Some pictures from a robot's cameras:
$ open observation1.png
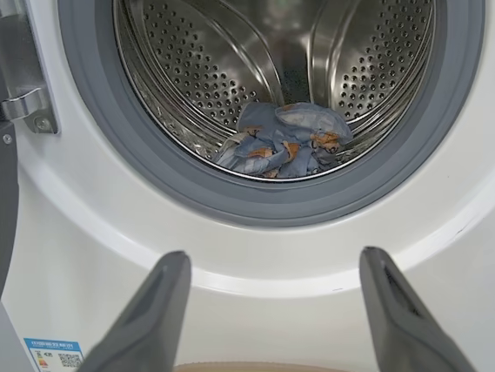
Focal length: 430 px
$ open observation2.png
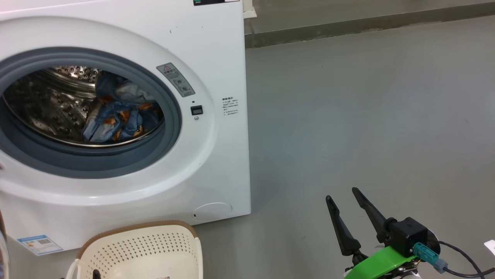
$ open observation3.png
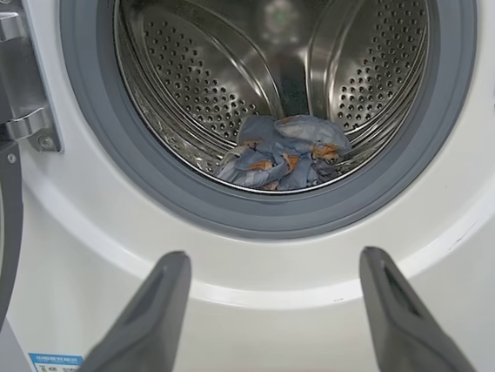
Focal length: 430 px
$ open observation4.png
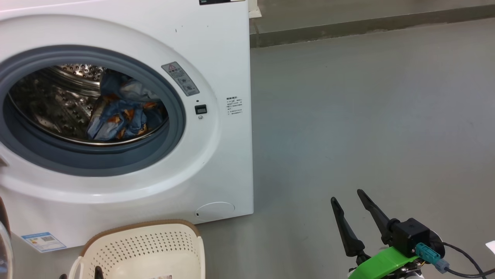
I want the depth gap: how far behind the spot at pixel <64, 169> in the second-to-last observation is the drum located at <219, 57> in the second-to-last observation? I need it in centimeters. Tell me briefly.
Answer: 24.1 centimetres behind.
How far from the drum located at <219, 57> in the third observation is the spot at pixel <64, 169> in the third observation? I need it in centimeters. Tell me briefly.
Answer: approx 31.7 centimetres
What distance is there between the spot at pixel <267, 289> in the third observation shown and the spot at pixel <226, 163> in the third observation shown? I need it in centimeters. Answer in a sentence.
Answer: My estimate is 17.8 centimetres.
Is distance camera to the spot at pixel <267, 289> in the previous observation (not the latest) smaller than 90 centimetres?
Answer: yep
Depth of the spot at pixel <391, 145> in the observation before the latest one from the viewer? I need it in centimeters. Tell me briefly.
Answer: Close to 36.4 centimetres.
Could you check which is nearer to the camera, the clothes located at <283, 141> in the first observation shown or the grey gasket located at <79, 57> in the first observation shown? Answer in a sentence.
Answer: The grey gasket is in front.
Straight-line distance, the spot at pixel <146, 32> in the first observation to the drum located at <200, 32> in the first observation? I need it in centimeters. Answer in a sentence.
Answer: They're about 7.2 centimetres apart.
